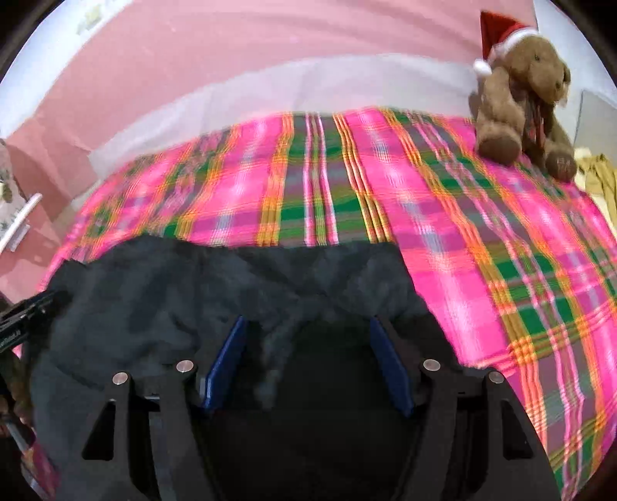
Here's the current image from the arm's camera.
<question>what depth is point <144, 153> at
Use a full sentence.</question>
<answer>Along the camera's viewing axis, point <144, 153> is 64.1 cm out.</answer>
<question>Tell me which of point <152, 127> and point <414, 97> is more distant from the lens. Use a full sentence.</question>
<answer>Between point <152, 127> and point <414, 97>, the more distant from the lens is point <152, 127>.</answer>
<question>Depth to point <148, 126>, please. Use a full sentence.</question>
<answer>From where the picture was taken, point <148, 126> is about 56.9 cm away.</answer>
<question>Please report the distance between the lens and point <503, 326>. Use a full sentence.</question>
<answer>From the look of it, point <503, 326> is 16.8 cm from the camera.</answer>
